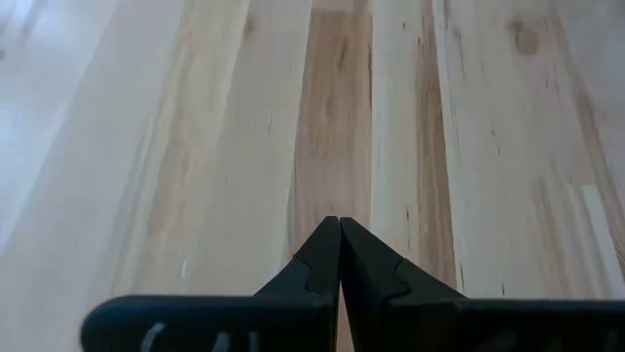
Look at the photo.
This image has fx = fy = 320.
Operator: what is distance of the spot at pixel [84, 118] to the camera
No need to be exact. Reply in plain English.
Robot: About 18 centimeters from the camera.
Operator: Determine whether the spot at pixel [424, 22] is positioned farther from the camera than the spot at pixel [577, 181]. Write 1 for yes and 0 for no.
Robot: 1
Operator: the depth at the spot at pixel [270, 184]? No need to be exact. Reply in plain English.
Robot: Approximately 17 centimeters.
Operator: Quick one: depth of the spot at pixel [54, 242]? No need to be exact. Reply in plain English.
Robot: Close to 15 centimeters.
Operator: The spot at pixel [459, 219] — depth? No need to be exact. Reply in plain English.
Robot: That's 17 centimeters.
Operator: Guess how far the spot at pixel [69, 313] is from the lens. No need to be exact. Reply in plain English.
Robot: 14 centimeters or so.
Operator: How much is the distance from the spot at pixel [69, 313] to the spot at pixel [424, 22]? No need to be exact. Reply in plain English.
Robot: approx 27 centimeters
